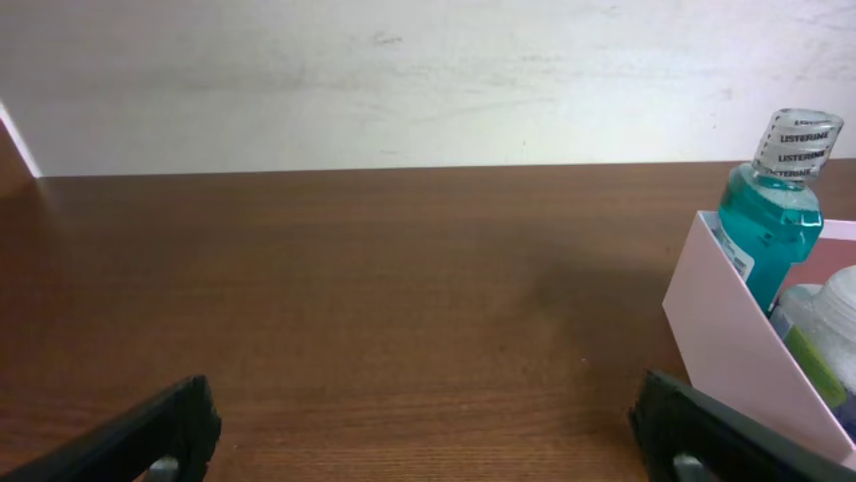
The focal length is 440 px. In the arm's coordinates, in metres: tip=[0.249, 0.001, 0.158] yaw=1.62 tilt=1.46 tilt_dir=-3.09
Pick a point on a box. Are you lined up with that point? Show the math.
Box: pixel (744, 370)
Spot straight below the gripper: below the picture
Error right in the picture ≈ 0.188 m
Error up in the picture ≈ 0.114 m
Picture right, in the arm's axes = (cos(yaw), sin(yaw)) = (cos(1.62), sin(1.62)) = (-0.049, 0.999)
Picture up, in the arm's axes = (-sin(yaw), cos(yaw)) = (-0.999, -0.049)
Move = error right × picture right + error up × picture up = 0.188 × (-0.049, 0.999) + 0.114 × (-0.999, -0.049) = (-0.123, 0.182) m
Target = tip + move = (0.249, 0.001) + (-0.123, 0.182) = (0.126, 0.183) m
Length of the move = √((-0.123)² + 0.182²) = 0.220 m
Lined up (within 0.02 m)? 0.220 ≥ 0.02, so no
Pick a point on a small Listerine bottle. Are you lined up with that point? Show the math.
Small Listerine bottle: pixel (771, 216)
Spot straight below the gripper: below the picture
Error right in the picture ≈ 0.199 m
Error up in the picture ≈ 0.157 m
Picture right, in the arm's axes = (cos(yaw), sin(yaw)) = (cos(1.62), sin(1.62)) = (-0.049, 0.999)
Picture up, in the arm's axes = (-sin(yaw), cos(yaw)) = (-0.999, -0.049)
Move = error right × picture right + error up × picture up = 0.199 × (-0.049, 0.999) + 0.157 × (-0.999, -0.049) = (-0.167, 0.191) m
Target = tip + move = (0.249, 0.001) + (-0.167, 0.191) = (0.082, 0.192) m
Length of the move = √((-0.167)² + 0.191²) = 0.254 m
Lined up (within 0.02 m)? 0.254 ≥ 0.02, so no
